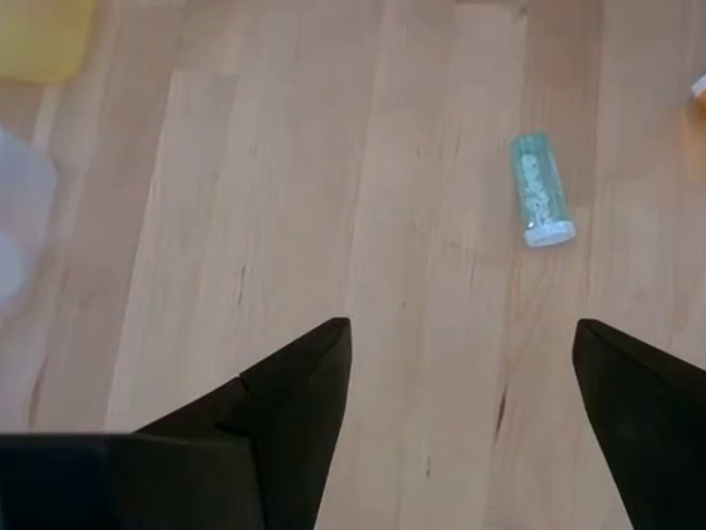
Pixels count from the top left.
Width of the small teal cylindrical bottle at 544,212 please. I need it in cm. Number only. 2.4
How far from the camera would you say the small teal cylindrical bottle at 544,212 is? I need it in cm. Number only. 27.1
